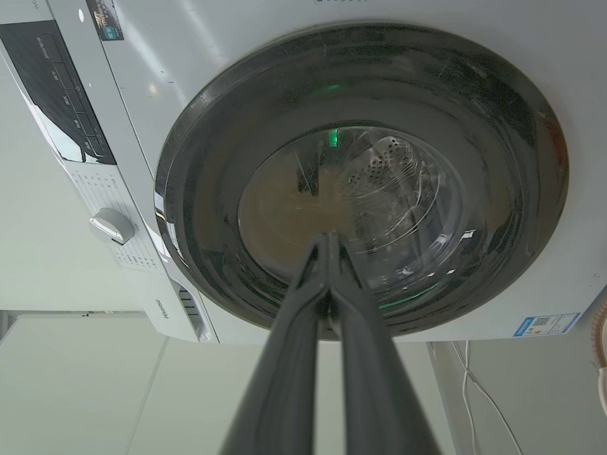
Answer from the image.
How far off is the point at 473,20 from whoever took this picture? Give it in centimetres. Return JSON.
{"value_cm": 28.2}
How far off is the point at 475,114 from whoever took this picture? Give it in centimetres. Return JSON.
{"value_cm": 29.5}
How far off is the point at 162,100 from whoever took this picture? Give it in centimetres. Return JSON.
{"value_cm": 34.9}
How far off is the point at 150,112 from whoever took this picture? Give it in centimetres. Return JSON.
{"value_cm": 35.8}
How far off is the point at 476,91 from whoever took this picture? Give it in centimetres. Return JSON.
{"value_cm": 27.8}
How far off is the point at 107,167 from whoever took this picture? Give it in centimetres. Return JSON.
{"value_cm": 41.7}
